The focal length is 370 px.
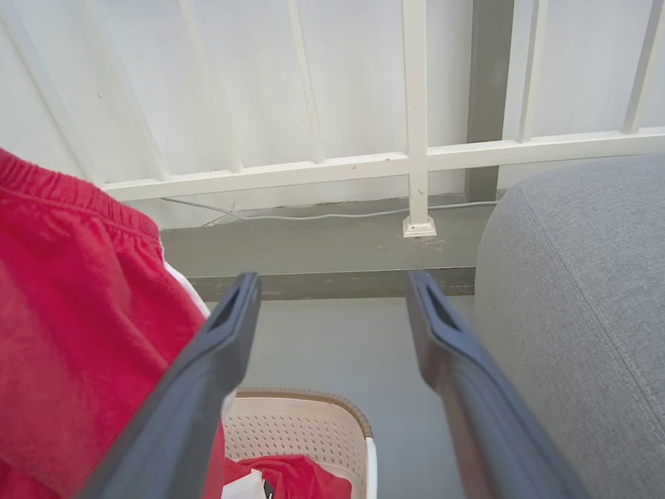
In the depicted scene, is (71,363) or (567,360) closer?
(71,363)

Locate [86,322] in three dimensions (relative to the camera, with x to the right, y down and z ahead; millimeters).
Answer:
(-113, 34, 160)

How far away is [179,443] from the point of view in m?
0.06

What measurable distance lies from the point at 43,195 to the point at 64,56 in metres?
0.86

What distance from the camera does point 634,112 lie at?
0.63m

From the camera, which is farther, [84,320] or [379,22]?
[379,22]

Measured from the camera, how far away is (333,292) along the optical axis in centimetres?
77.3

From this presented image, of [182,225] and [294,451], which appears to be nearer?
[294,451]

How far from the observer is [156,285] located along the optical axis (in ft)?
0.60

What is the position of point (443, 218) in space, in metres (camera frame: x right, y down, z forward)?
(0.258, -0.072, 0.858)

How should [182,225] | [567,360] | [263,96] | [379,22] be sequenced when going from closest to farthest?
[567,360] → [379,22] → [263,96] → [182,225]

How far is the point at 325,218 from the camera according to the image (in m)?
0.94

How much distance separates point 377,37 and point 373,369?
0.72 m

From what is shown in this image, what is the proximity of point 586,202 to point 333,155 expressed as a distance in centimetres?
71.2

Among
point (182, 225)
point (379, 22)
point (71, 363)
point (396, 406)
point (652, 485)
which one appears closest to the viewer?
point (71, 363)

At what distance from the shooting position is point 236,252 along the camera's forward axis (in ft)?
2.86

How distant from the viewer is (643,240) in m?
0.29

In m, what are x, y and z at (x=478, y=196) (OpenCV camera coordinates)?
(0.368, -0.132, 0.927)

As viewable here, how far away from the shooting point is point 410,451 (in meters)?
0.51

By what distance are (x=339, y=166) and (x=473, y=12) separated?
16.30 inches

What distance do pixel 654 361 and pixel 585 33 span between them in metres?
0.81

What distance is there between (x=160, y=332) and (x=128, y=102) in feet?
2.44

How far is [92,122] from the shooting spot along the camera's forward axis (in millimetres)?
836
